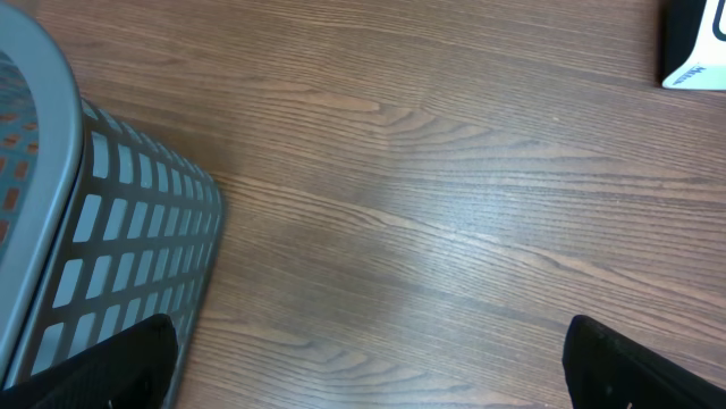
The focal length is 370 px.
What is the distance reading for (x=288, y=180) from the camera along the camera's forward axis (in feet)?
1.44

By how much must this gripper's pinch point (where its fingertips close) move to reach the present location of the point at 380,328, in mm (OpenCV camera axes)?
(18, 105, 322)

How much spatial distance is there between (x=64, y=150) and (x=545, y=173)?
0.42 metres

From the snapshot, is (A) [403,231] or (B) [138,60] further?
(B) [138,60]

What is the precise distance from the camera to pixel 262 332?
1.404ft

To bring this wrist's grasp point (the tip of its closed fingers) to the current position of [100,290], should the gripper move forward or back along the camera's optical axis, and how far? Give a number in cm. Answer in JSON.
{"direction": "forward", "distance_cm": 13.0}

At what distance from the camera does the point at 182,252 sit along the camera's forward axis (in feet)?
1.06

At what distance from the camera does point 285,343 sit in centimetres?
42.5

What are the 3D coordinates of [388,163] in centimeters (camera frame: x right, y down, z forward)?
(2.7, -5.0, 43.1)

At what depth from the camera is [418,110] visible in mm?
434

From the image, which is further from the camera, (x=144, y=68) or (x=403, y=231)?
(x=144, y=68)

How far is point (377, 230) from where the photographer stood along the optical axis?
1.398ft

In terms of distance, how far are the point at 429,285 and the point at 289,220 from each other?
17.8 centimetres

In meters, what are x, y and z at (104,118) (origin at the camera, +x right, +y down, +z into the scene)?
(-0.159, -0.053, 0.223)

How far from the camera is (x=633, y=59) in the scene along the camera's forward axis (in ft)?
1.37

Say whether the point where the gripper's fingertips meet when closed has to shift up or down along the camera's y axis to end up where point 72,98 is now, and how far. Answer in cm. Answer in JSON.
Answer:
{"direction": "up", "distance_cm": 8.3}

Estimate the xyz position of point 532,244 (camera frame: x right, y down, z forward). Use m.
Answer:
(0.187, 0.044, 0.411)

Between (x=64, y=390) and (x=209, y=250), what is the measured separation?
0.35m

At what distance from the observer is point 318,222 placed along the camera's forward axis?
0.43 meters

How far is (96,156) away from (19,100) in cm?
22.4

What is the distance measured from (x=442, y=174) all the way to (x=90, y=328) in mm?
346

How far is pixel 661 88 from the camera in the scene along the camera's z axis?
0.41 meters

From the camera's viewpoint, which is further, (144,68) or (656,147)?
(144,68)

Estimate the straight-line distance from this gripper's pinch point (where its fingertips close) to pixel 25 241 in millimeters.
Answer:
164

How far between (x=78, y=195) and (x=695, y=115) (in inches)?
22.50
